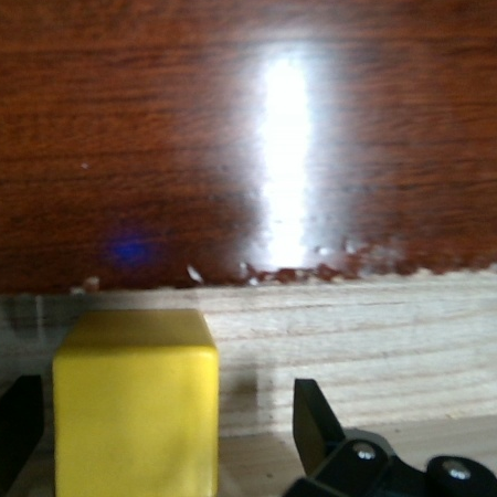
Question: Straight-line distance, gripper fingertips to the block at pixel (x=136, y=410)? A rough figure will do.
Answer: ~4 cm

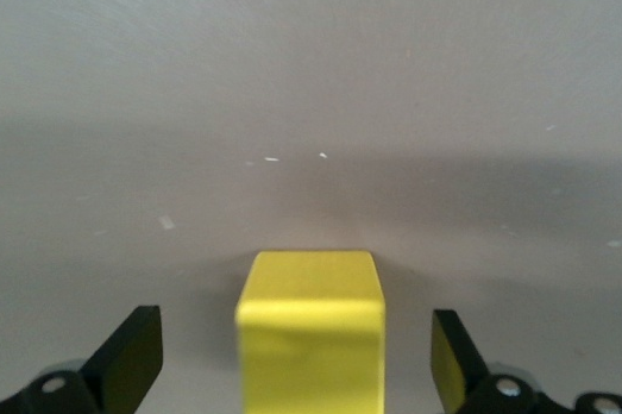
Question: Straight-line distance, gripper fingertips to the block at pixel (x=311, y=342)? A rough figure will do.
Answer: ~2 cm

